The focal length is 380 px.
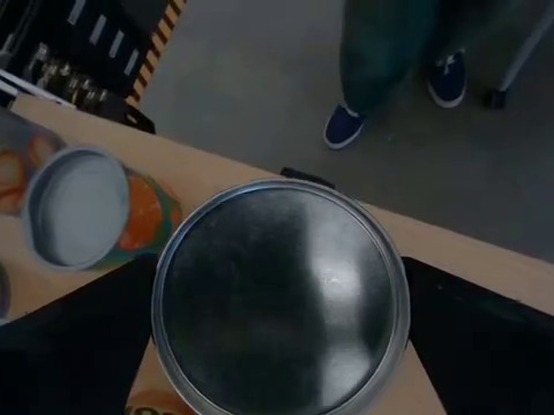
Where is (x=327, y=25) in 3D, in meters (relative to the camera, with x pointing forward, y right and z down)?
(1.217, 0.159, -0.585)

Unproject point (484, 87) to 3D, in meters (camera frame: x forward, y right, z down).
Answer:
(1.080, 0.576, -0.337)

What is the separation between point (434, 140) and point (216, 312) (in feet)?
3.632

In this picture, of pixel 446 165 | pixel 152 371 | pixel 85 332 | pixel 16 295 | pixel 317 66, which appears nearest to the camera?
pixel 85 332

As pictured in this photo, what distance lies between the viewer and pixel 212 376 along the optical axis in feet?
0.305

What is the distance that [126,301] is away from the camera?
79 millimetres

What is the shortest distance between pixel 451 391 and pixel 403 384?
0.111 m

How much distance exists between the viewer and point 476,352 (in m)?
0.078

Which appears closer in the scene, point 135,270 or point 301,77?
point 135,270

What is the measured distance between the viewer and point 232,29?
1288 millimetres

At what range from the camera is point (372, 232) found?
0.332 feet

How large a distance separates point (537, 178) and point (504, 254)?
1.002 metres

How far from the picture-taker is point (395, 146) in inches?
43.30

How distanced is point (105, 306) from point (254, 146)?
1.142 meters

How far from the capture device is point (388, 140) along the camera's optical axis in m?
1.108

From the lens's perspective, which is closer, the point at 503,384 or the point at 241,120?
the point at 503,384

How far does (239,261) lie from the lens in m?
0.099
